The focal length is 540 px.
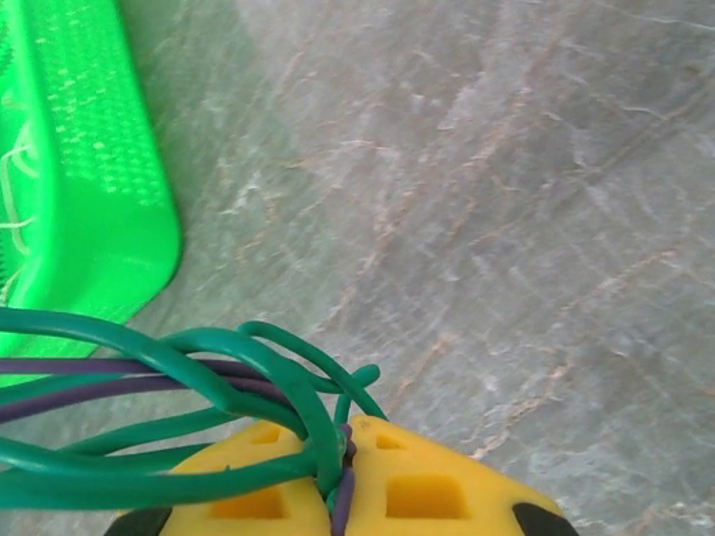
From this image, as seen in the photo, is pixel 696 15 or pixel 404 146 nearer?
pixel 696 15

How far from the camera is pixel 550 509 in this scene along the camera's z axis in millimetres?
64

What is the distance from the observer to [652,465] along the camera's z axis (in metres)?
0.167

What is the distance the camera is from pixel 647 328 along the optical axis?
17.1 centimetres

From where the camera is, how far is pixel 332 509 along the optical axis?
0.210ft

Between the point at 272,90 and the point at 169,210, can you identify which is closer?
the point at 272,90

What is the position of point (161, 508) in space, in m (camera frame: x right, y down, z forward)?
(-0.023, 0.028, 0.063)

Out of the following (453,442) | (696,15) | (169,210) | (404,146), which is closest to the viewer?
(696,15)

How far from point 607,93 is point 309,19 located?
6.25 inches

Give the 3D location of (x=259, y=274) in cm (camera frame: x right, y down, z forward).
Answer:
(-5.1, 0.3, 27.5)

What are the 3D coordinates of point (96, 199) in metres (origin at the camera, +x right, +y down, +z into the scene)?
(-0.127, -0.033, 0.252)

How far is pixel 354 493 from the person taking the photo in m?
0.067

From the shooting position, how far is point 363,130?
0.801ft

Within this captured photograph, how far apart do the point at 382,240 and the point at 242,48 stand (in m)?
0.156

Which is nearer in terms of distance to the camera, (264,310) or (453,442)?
(453,442)

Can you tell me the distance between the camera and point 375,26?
24.5 cm

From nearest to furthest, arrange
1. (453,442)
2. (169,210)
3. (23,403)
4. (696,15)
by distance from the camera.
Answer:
(23,403) → (696,15) → (453,442) → (169,210)

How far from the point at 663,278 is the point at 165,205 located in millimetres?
252

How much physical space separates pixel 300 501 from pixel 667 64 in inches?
7.06

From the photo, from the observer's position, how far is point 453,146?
0.710 feet

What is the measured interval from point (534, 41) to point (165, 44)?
0.256 metres

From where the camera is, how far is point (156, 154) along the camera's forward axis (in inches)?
12.80

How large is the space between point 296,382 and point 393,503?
0.021 meters
